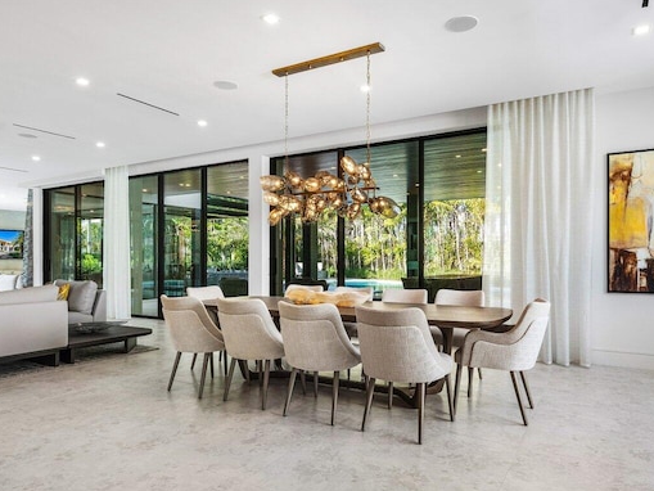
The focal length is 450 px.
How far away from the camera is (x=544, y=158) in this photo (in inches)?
196

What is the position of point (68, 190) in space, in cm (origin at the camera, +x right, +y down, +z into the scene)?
(-576, -122, 1036)

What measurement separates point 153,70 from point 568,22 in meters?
3.50

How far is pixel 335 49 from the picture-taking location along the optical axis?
148 inches

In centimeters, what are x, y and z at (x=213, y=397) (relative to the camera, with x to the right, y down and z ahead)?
(-92, 124, 373)

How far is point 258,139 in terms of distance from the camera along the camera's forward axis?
688cm

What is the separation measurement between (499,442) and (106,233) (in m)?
8.32

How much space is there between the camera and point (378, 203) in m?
3.90

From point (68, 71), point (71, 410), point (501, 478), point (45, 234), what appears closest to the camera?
point (501, 478)

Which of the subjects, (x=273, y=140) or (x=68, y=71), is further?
(x=273, y=140)

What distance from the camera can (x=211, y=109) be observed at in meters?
5.44

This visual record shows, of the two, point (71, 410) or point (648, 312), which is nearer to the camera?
point (71, 410)

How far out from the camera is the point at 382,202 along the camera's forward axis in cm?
390

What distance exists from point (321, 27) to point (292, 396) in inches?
115

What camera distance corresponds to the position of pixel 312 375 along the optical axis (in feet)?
13.5

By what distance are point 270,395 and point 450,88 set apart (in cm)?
347

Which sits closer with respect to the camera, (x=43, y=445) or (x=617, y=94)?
(x=43, y=445)

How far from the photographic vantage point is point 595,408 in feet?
11.1

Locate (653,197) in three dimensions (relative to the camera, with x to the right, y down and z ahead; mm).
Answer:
(3354, -495, 4564)

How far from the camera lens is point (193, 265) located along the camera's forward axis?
8.22m

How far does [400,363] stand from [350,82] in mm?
2911

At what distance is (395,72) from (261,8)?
1.56 metres

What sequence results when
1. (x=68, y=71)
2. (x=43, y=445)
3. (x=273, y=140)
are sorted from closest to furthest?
(x=43, y=445)
(x=68, y=71)
(x=273, y=140)
